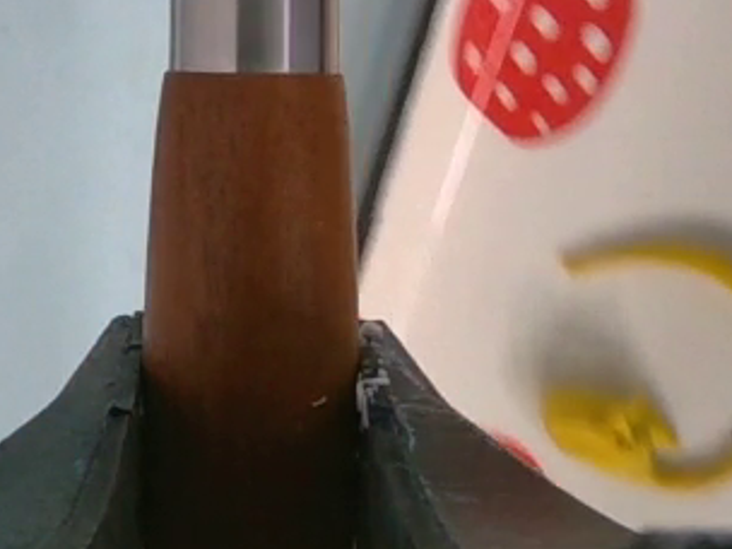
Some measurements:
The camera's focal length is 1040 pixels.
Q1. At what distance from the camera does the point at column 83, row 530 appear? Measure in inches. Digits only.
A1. 3.3

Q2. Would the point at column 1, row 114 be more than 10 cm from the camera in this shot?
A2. Yes.

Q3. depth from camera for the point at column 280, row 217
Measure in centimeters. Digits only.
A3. 10.7

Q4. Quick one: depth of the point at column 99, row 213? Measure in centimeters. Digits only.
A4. 25.9

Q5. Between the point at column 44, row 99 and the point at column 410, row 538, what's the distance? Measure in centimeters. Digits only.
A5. 19.0

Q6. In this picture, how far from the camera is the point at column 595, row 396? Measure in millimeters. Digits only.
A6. 289

